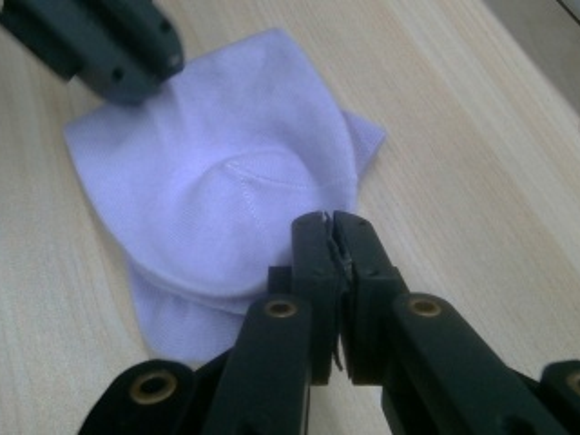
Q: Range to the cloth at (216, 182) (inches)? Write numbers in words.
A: Four inches.
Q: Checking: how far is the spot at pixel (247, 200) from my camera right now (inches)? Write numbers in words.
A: Four inches.
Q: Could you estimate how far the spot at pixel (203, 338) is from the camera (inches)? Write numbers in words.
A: Four inches.
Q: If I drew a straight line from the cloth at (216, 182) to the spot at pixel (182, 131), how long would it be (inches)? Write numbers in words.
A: One inch.
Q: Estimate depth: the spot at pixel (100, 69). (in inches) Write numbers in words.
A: Four inches.
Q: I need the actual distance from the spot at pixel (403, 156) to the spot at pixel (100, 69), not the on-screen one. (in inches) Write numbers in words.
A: Four inches.
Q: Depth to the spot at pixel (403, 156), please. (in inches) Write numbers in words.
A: Six inches.
